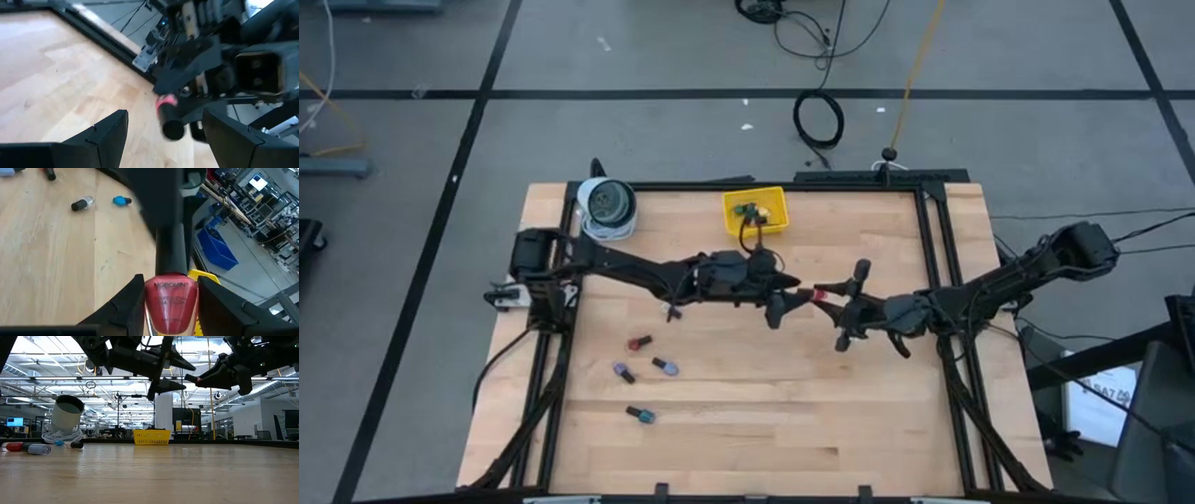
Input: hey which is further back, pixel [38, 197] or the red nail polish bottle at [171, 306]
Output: Pixel [38, 197].
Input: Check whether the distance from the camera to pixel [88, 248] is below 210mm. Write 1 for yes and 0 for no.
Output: 0
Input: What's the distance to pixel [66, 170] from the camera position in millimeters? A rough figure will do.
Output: 471mm.
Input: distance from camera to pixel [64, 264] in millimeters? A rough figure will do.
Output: 292mm.
